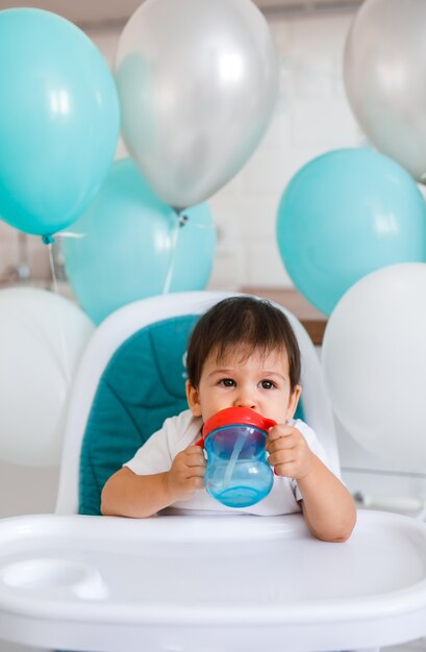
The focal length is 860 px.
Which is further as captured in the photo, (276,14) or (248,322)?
(276,14)

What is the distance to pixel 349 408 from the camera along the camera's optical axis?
1257 mm

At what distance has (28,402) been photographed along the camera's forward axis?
54.9 inches

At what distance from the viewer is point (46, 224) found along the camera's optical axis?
1348 millimetres

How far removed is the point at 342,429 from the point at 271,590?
2.69 ft

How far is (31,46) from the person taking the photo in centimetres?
125

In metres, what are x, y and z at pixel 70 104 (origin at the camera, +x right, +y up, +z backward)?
(-0.21, 0.33, -1.26)

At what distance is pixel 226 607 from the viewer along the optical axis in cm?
79

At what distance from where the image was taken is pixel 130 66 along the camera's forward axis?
1.43 metres

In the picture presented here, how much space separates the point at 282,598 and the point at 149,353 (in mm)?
592

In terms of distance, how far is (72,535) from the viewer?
3.43ft

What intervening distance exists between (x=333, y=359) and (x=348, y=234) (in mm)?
257

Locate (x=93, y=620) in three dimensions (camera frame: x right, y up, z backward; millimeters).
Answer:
(-110, -271, -790)

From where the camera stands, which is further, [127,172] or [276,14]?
[276,14]

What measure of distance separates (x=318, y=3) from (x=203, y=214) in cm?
203

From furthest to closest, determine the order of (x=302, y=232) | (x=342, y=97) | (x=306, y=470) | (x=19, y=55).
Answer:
(x=342, y=97) → (x=302, y=232) → (x=19, y=55) → (x=306, y=470)

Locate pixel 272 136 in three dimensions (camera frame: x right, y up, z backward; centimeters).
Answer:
(24, 76, -342)

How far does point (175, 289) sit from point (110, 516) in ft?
1.80

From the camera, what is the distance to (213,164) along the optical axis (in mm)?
1453

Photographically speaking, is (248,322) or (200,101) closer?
(248,322)

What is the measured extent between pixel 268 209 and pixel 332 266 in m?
2.06

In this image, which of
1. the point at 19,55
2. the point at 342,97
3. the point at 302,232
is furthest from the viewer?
the point at 342,97

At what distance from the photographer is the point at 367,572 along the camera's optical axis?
945 millimetres
